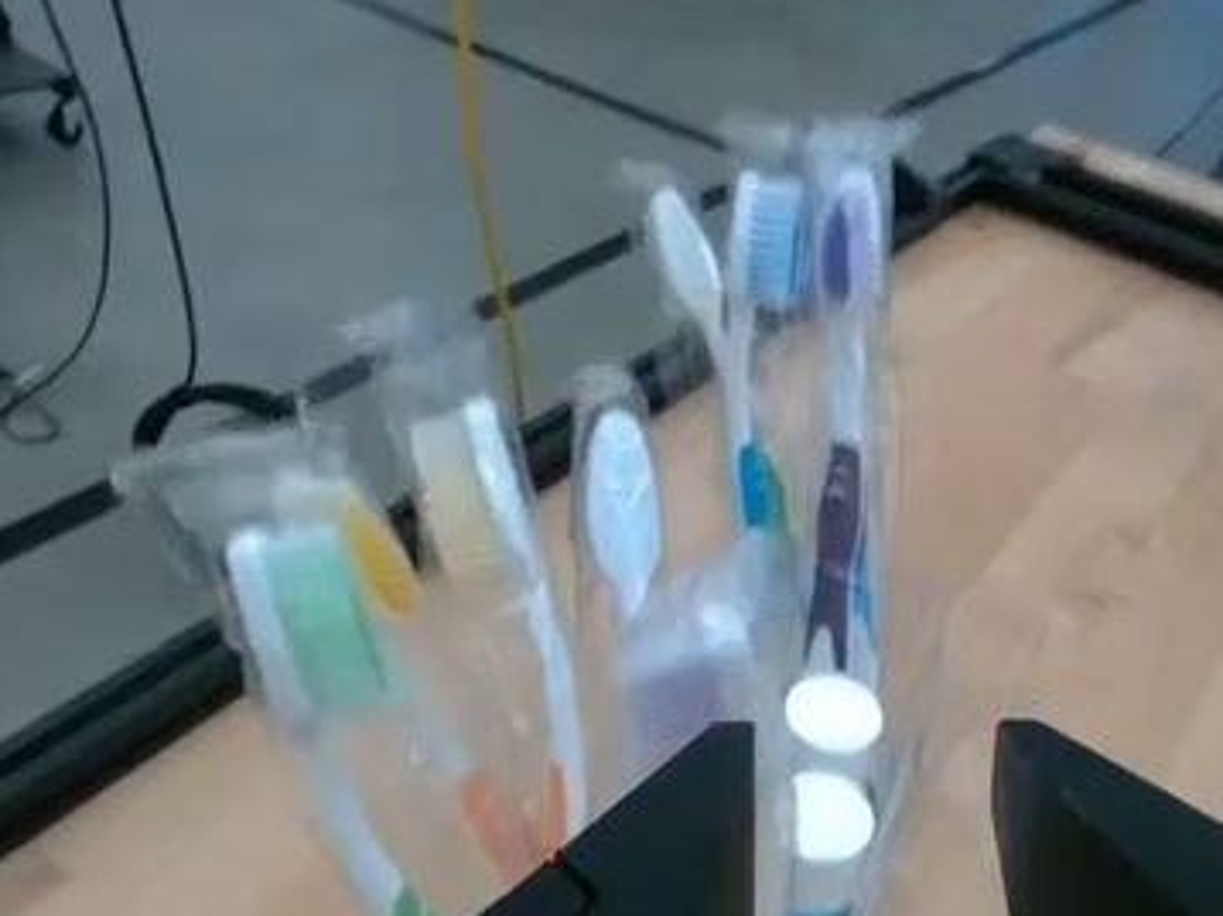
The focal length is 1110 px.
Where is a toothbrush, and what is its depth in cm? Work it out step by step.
Position in the image: (831, 705)
Edges: (835, 179), (835, 753)
Size in the image = 753 - 179 = 574 px
Actual size: about 12.6 cm
Depth = focal length * actual size / size in the image = 1110 * 12.6 / 574 = 24.4 cm
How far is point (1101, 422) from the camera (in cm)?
53.4
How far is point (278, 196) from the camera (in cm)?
238.6
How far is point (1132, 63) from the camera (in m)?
3.811
